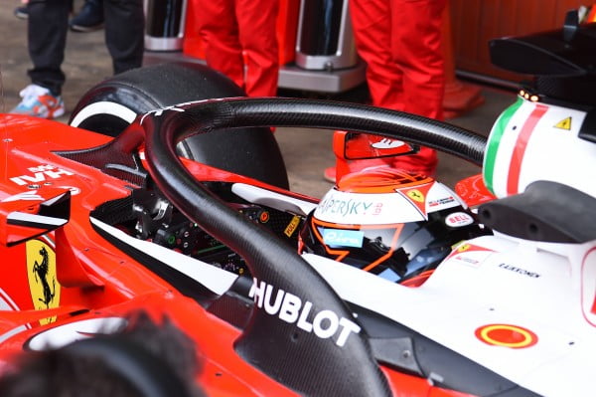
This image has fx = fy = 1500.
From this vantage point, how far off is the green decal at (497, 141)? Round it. Roughly 2.40 m
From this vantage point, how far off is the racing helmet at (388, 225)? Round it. Roughly 2.67 m
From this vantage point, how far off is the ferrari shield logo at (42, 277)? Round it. Roughly 3.04 m
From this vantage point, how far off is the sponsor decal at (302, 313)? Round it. Roughly 2.46 m
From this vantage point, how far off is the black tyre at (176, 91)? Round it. Roughly 3.62 m
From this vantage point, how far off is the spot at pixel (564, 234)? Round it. Roughly 2.12 m
